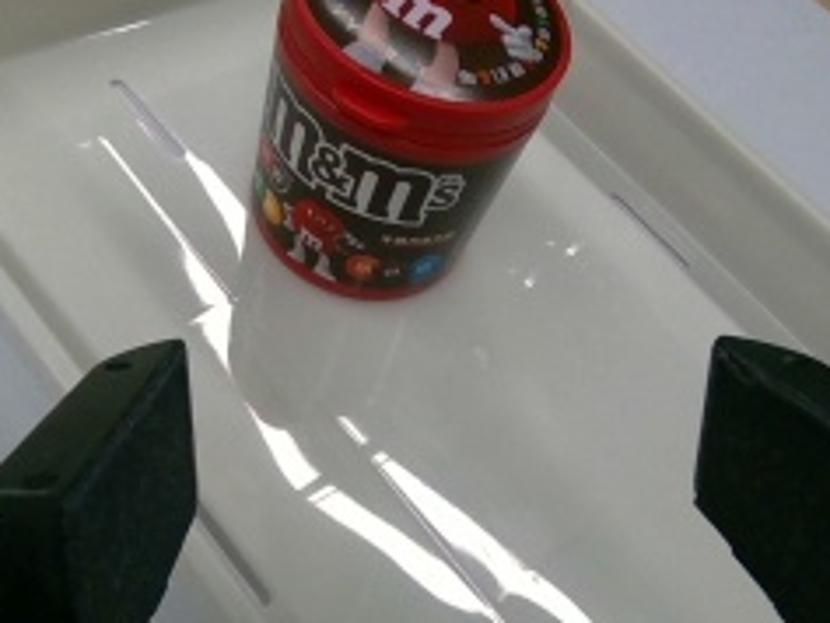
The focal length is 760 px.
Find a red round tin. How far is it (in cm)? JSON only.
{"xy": [422, 50], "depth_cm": 15.4}
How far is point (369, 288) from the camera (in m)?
0.206
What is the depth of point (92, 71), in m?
0.229
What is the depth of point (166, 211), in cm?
21.2
